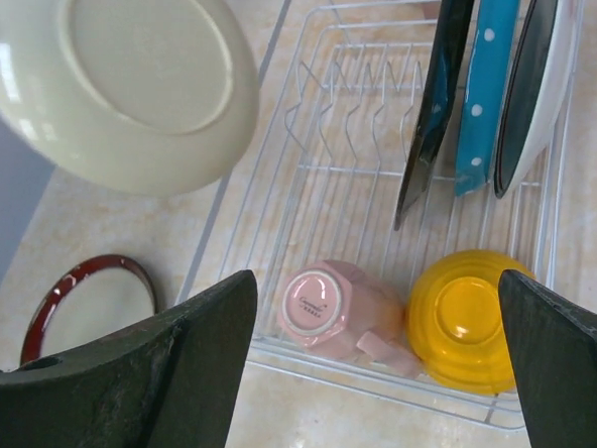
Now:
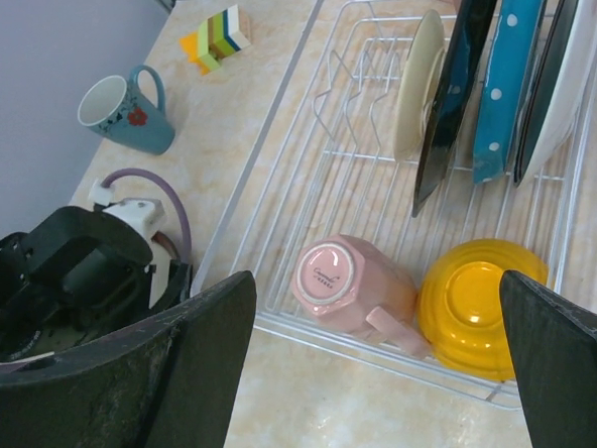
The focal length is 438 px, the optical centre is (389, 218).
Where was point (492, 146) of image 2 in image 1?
[475, 161]
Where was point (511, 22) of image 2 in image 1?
[488, 37]
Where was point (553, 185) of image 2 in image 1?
[532, 190]
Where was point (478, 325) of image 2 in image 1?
[469, 342]
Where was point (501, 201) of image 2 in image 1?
[483, 208]
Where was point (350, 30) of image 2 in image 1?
[316, 37]
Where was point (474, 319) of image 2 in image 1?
[465, 336]
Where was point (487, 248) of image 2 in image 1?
[473, 261]
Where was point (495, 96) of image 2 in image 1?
[476, 112]
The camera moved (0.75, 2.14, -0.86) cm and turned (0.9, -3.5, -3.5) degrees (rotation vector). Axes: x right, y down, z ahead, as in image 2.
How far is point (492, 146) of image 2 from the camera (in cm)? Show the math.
In image 1: (475, 161)
Lens distortion: small
With the camera's turn undone = (475, 161) rotated by (-0.9, 3.5, 3.5) degrees = (506, 173)
Parallax in y = 173 - 146 = 27 px
Pixels from centre = 173 - 218 = -45 px
Depth = (focal length * move down - pixels from centre * move ahead) / parallax = (438 * 2.14 - (-45) * (-0.86)) / 27 = (937.32 - 38.7) / 27 = 898.62 / 27 = 33.3 cm
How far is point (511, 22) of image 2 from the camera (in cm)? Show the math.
In image 1: (488, 37)
Lens distortion: small
With the camera's turn undone = (488, 37) rotated by (-0.9, 3.5, 3.5) degrees = (527, 49)
Parallax in y = 49 - 22 = 27 px
Pixels from centre = 49 - 218 = -169 px
Depth = (focal length * move down - pixels from centre * move ahead) / parallax = (438 * 2.14 - (-169) * (-0.86)) / 27 = (937.32 - 145.34) / 27 = 791.98 / 27 = 29.3 cm
